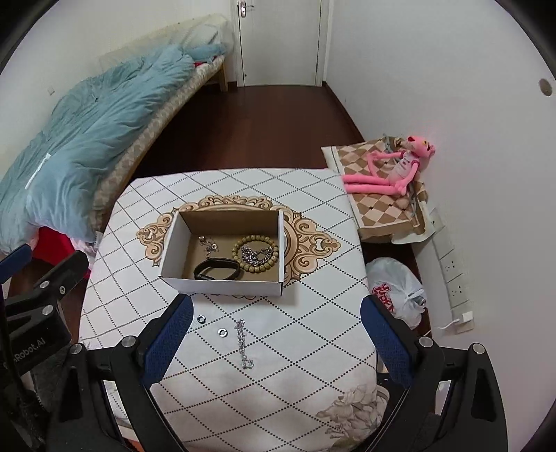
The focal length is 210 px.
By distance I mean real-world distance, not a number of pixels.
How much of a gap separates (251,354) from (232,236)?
212 mm

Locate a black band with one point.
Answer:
[217,270]

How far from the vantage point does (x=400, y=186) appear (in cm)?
63.3

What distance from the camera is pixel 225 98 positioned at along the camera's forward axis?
5.878 ft

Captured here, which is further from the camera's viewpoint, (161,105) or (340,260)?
(161,105)

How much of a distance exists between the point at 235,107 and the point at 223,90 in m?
0.534

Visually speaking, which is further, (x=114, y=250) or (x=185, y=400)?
(x=114, y=250)

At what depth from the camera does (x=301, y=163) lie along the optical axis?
1.204 meters

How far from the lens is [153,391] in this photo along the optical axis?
23.9 cm

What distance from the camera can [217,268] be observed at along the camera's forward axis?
14.20 inches

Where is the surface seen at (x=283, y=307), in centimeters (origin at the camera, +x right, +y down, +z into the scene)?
(1.2, 11.2, 32.8)

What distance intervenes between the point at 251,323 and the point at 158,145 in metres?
1.576

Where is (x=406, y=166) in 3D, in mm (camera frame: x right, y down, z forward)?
(487, -263, 664)

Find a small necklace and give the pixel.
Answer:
(207, 243)

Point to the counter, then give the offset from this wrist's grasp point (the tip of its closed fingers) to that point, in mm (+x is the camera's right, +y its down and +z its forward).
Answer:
(313, 216), offset (73, -77, 293)

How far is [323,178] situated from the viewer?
0.481 m

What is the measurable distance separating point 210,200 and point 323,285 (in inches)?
11.45

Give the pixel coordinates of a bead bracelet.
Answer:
(255,256)

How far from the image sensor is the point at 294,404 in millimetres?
244

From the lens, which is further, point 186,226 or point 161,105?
point 161,105

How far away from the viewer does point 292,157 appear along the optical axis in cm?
123.2

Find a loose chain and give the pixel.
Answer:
(243,344)
